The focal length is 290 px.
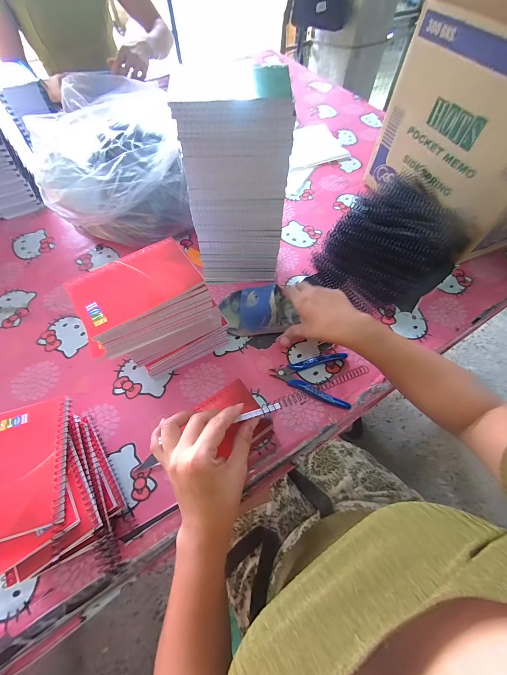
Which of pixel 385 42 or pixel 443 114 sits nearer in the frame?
pixel 443 114

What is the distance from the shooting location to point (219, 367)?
18.00 inches

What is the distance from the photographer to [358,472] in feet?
1.672

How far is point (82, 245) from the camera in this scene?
0.591 metres

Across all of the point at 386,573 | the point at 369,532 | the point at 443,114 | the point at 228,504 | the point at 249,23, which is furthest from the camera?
the point at 249,23

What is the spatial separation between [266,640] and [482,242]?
645 mm

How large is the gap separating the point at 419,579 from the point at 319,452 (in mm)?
378

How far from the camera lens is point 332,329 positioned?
0.373 metres

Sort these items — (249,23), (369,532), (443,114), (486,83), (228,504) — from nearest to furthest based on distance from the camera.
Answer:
(369,532) < (228,504) < (486,83) < (443,114) < (249,23)

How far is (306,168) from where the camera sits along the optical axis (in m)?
0.750

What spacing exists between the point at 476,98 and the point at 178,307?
0.534 m

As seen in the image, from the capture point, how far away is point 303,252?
1.906 ft

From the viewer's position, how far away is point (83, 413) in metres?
0.420

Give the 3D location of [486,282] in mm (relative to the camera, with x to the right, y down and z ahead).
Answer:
(434, -103, 539)

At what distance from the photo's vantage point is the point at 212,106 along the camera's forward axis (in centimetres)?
30.7

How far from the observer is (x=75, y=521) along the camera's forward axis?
28.9 cm

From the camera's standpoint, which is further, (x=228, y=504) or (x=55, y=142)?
(x=55, y=142)

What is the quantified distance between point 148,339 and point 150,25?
1226 mm

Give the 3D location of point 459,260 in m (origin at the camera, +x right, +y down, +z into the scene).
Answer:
(0.396, -0.148, 0.554)

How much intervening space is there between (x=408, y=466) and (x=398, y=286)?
39.07 inches

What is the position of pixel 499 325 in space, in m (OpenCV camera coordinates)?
(1.283, -0.060, 1.503)

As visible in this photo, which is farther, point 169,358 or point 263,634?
point 169,358

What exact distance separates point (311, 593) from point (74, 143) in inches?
27.57
